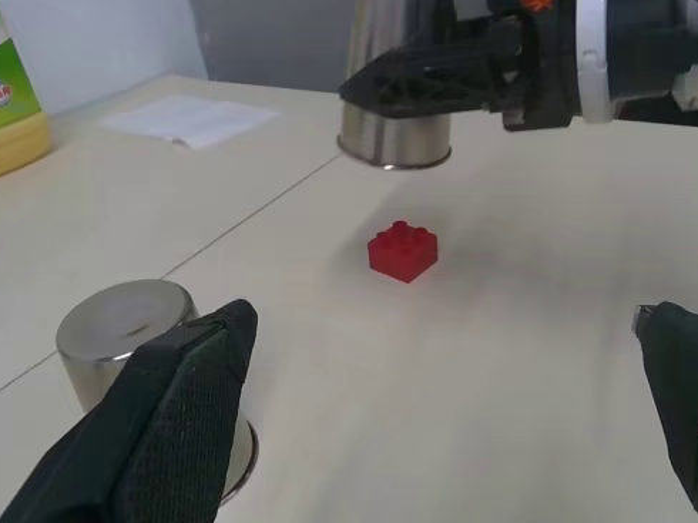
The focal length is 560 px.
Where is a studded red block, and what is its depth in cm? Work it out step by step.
Pixel: (403, 251)
Edges: (370, 240), (435, 262)
Size in pixels = √((435 - 370)² + (262 - 240)²) = 69 px
True size ≈ 4.2 cm
Distance from the camera = focal length · true size / size in pixels = 560 · 4.2 / 69 = 34.1 cm
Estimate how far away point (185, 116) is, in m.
0.635
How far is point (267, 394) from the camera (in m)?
0.269
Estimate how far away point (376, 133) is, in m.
0.265
